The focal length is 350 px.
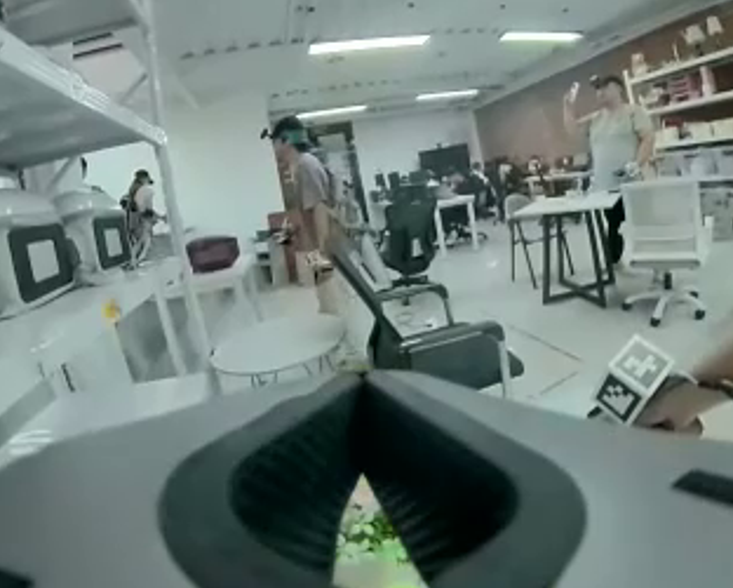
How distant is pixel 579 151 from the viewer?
4304 mm

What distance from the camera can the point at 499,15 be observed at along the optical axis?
307.7 centimetres

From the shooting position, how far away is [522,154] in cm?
499.0

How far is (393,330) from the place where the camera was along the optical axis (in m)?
1.123

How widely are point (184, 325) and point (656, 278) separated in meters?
3.970

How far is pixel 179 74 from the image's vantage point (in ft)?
10.223

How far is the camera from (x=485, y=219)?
5.374 meters

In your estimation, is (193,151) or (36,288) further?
(193,151)

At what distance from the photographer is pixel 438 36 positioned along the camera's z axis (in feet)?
11.533

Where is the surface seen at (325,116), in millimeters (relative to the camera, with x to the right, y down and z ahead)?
(-590, -2504, 4569)

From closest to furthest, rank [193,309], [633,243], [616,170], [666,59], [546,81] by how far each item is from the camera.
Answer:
1. [193,309]
2. [633,243]
3. [616,170]
4. [666,59]
5. [546,81]

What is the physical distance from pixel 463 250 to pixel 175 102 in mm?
4402

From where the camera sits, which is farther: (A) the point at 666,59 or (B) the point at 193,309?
(A) the point at 666,59

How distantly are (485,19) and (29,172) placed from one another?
4416 mm

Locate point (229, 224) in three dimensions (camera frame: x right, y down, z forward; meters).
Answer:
(-1.830, -0.868, 4.448)

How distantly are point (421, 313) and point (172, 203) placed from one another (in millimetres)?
2251

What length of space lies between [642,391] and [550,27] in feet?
17.040

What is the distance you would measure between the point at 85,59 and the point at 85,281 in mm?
3852

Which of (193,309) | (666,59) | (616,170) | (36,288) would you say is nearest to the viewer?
(36,288)

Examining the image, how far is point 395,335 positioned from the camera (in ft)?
3.704

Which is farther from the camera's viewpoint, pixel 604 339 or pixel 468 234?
pixel 468 234

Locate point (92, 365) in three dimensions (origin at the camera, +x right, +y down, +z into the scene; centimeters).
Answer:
(-104.1, 33.0, 119.8)

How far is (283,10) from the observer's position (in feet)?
7.961
